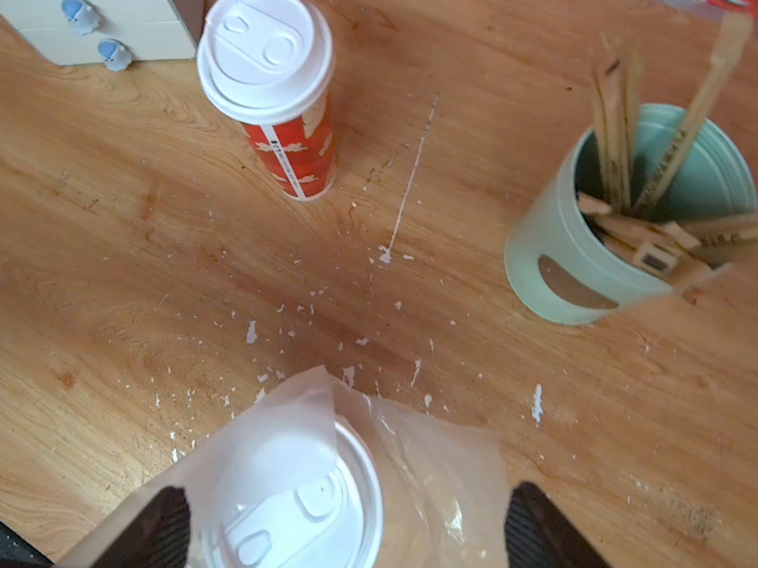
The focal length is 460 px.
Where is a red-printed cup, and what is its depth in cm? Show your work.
Pixel: (264, 45)
Edges: (206, 95), (326, 93)
Span in pixels = √((326 - 206)² + (95 - 93)²) = 120 px
True span ≈ 7.8 cm
Depth = focal length · true span / span in pixels = 460 · 7.8 / 120 = 29.9 cm
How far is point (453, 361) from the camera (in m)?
0.402
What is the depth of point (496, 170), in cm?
44.7
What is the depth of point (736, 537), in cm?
35.0
